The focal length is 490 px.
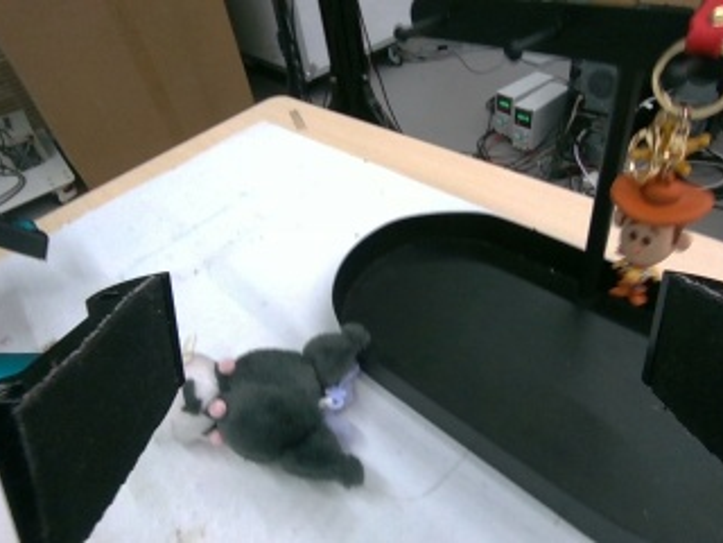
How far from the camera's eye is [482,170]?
50.6cm

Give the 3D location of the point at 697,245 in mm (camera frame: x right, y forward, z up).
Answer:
(265, 387, 20)

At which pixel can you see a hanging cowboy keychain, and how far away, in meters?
(658, 231), 0.234 meters

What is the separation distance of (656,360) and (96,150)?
1989 millimetres

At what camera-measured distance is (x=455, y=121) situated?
1818 millimetres

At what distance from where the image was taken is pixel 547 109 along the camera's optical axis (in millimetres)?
1514

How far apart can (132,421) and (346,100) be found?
144.0cm

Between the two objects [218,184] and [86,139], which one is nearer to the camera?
[218,184]

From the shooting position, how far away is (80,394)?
0.064 metres

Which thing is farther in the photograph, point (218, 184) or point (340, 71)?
point (340, 71)

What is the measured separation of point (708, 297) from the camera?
80mm

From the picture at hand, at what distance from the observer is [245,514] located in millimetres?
268

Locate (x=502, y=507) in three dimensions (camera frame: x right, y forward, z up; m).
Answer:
(0.072, 0.251, -0.121)

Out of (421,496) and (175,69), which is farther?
(175,69)

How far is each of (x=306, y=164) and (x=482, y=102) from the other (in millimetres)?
1533

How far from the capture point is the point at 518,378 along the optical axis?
0.992 feet

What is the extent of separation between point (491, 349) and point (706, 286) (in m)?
0.246

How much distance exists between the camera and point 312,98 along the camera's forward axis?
2.065m
